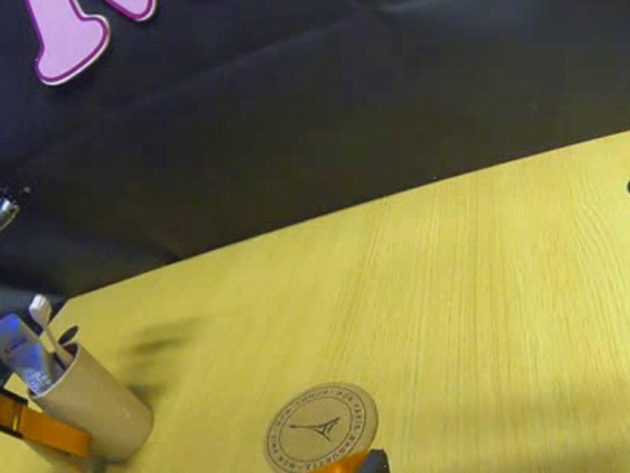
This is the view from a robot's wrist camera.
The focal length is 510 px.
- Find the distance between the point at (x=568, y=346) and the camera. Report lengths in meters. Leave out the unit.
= 0.27
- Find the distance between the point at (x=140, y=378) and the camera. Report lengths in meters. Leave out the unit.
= 0.51
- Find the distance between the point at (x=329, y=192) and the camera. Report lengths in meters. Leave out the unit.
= 0.60
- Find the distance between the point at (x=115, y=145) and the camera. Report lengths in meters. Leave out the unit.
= 0.60
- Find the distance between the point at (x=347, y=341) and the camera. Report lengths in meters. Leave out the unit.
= 0.39
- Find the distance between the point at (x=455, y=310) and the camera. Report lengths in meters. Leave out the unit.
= 0.36
